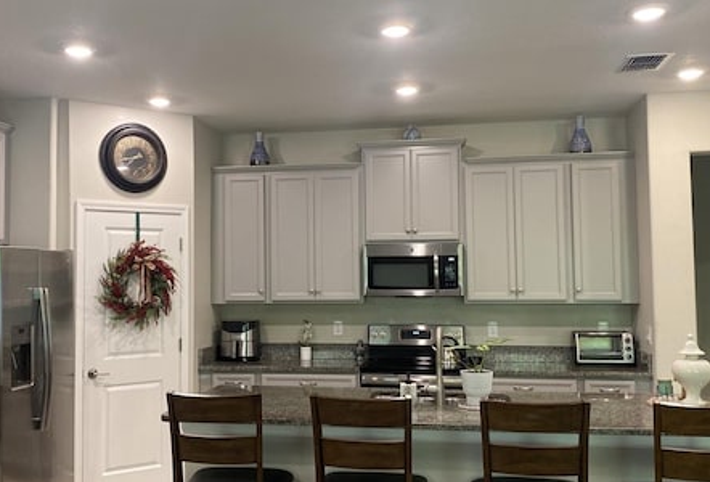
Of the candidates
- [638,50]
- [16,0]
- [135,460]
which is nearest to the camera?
[16,0]

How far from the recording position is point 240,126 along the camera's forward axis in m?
6.10

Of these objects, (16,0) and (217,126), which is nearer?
(16,0)

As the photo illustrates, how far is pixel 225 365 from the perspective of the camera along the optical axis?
18.7 ft

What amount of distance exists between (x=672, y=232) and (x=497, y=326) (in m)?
1.52

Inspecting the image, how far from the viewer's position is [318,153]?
6336 millimetres

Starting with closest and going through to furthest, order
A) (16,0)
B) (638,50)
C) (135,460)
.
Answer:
(16,0) → (638,50) → (135,460)

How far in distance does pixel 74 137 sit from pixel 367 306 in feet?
8.72

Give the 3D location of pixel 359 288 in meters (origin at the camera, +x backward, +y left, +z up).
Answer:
(-5.94, -0.03, -0.37)

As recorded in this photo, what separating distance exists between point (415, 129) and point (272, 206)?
4.26ft

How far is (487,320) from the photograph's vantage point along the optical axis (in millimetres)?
6132

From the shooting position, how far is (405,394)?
361cm

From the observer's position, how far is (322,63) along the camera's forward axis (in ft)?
14.2

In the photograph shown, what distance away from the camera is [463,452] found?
3513 millimetres

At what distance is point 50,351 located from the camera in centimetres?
444

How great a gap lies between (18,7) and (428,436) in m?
2.70

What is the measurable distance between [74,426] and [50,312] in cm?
86

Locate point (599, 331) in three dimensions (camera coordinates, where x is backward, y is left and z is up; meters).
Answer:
(-5.80, -1.82, -0.68)

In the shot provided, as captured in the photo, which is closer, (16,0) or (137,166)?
(16,0)

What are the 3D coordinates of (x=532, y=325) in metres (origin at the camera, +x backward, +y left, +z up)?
(-6.09, -1.39, -0.66)

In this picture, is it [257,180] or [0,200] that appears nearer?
[0,200]

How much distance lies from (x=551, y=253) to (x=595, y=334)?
67 cm

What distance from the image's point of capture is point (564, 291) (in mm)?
5779
